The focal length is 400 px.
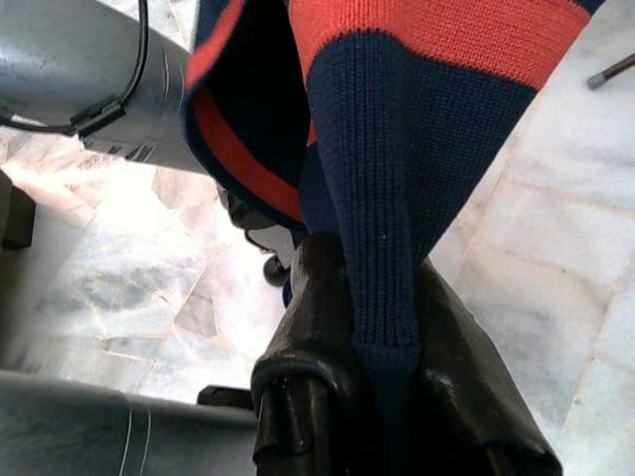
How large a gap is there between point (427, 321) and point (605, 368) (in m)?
0.77

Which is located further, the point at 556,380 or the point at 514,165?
the point at 514,165

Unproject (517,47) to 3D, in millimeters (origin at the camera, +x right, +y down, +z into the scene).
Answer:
(33, -31, 65)

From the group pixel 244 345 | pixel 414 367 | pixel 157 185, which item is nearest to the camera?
pixel 414 367

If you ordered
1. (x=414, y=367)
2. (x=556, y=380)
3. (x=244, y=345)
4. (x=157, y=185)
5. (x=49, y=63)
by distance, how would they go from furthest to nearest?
1. (x=157, y=185)
2. (x=244, y=345)
3. (x=556, y=380)
4. (x=49, y=63)
5. (x=414, y=367)

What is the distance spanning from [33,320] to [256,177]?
97.9 cm

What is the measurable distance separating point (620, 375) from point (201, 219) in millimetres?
824

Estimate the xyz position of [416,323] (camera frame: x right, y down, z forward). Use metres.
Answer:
(0.015, 0.014, 0.060)

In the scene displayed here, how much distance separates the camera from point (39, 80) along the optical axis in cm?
22.4

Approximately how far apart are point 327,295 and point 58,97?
0.799ft

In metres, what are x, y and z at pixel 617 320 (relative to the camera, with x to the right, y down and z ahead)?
(0.506, 0.150, 0.670)

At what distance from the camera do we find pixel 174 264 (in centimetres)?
85.7

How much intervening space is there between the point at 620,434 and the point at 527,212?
0.38m

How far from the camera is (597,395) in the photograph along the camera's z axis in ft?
2.10

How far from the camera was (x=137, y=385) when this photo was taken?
30.84 inches

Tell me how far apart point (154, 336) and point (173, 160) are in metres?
0.61

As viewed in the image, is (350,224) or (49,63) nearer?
(350,224)

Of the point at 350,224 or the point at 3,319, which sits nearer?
the point at 350,224

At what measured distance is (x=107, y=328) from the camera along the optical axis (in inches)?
33.00

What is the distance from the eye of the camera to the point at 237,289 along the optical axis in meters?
0.81

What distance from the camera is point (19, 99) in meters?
0.23

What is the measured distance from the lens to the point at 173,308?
32.51 inches

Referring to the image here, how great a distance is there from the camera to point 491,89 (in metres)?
0.07
